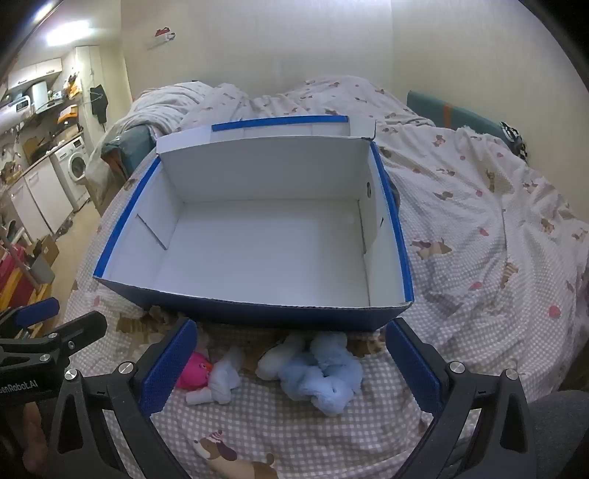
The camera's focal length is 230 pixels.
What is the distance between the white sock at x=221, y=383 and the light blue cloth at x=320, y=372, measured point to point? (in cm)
9.7 centimetres
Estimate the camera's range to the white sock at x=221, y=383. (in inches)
7.4 inches
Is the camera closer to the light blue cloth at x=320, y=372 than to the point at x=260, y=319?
yep
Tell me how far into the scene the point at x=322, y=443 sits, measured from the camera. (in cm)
15.1 centimetres
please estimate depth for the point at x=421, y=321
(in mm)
249 millimetres
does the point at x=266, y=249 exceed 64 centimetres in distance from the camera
nope
